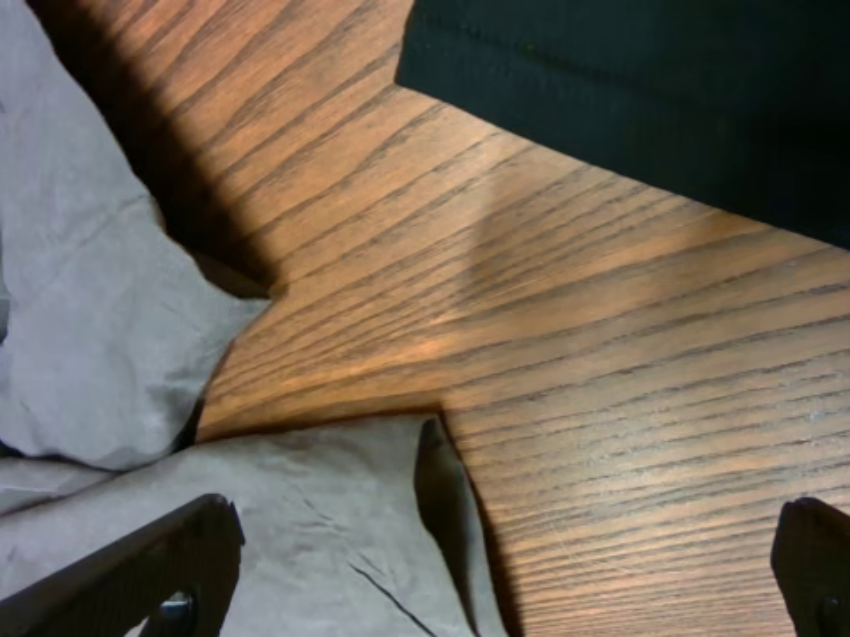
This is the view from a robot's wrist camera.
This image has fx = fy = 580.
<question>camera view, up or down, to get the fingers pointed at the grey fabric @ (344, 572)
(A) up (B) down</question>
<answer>B</answer>
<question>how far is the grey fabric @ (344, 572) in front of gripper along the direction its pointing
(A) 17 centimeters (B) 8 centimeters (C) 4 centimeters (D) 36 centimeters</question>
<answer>B</answer>
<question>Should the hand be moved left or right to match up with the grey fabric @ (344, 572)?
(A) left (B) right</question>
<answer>A</answer>
